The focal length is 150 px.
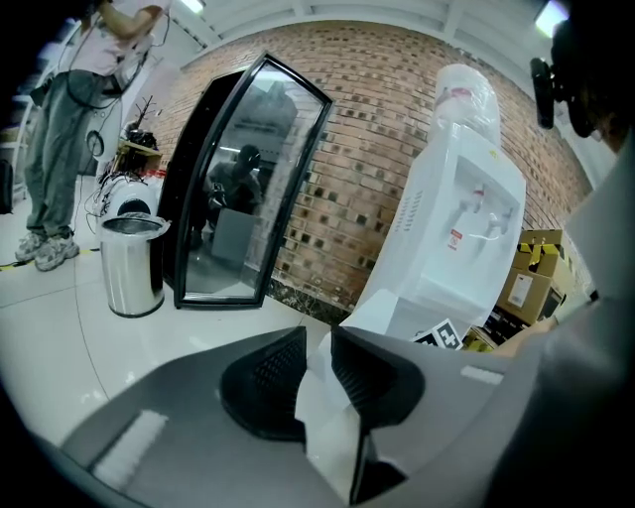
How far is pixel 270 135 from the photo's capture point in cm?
46.7

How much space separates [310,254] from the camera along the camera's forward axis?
0.752 m

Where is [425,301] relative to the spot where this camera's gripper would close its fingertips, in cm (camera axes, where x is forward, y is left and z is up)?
(16.0, -22.3, -5.0)

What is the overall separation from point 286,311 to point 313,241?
0.386 meters

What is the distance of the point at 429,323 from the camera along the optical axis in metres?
0.311

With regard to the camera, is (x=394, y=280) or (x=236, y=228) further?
(x=236, y=228)

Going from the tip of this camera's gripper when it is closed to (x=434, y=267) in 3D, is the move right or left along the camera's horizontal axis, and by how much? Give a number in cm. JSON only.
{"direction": "right", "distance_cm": 25.5}

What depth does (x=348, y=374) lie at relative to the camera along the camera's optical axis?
76mm

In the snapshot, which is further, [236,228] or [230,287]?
[230,287]

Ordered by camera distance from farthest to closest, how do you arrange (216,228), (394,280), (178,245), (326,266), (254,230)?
(326,266) → (254,230) → (216,228) → (178,245) → (394,280)

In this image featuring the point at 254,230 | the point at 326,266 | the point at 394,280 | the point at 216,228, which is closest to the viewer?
the point at 394,280

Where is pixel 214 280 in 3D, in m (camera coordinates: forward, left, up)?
(0.584, 0.450, -0.122)

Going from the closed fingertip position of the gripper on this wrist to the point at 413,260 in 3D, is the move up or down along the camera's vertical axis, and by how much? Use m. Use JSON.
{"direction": "up", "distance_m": 0.038}

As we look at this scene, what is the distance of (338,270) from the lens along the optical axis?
728 millimetres

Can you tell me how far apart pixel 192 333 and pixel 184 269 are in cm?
23.0

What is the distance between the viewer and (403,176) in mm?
606

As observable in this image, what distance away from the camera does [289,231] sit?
763 millimetres

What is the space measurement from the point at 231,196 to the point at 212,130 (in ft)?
0.772

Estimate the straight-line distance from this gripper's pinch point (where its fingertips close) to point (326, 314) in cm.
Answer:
69.4

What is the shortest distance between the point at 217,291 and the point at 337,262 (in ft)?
1.938

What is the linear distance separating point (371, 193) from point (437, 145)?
38.0 cm

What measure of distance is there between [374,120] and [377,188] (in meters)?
0.385

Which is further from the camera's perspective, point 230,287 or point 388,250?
point 230,287

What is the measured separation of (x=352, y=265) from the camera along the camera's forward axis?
71.1cm

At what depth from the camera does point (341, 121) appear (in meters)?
0.635

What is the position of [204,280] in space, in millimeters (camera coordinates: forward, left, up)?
(535, 465, -115)

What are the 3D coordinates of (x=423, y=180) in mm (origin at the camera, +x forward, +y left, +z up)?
(333, -290, 198)
